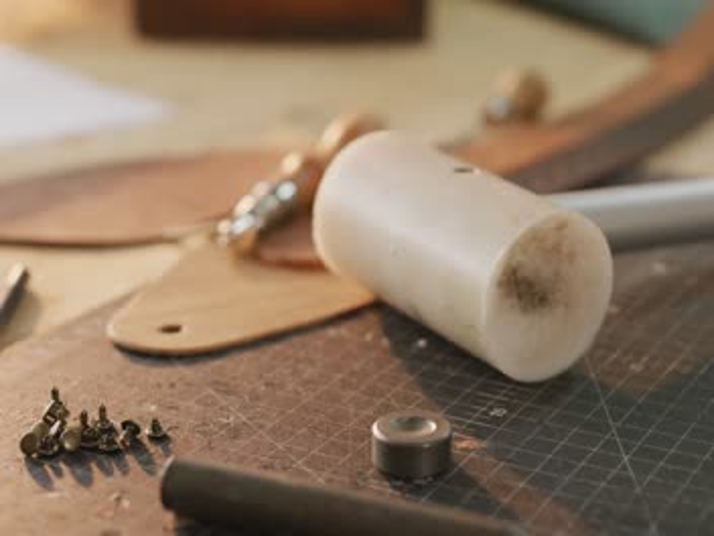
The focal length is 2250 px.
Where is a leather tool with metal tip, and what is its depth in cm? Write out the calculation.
Position in the image: (289, 185)
Edges: (224, 246), (366, 114)
Size in pixels = √((366 - 224)² + (246 - 114)²) = 194 px
True size ≈ 8.2 cm
Distance = focal length × true size / size in pixels = 2250 × 8.2 / 194 = 95.1 cm
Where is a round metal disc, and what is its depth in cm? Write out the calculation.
Position in the image: (412, 443)
Edges: (374, 445), (451, 443)
Size in pixels = √((451 - 374)² + (445 - 443)²) = 77 px
True size ≈ 2.5 cm
Distance = focal length × true size / size in pixels = 2250 × 2.5 / 77 = 73.1 cm
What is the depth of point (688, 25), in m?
1.341
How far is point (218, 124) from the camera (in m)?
1.167
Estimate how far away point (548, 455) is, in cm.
75.4
